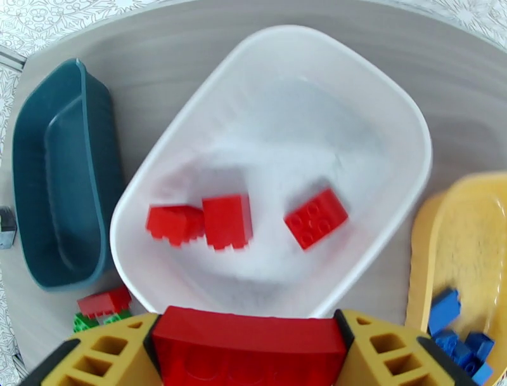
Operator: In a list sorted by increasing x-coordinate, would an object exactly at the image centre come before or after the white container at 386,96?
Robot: Before
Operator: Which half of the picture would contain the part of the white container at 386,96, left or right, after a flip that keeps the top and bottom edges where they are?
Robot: Left
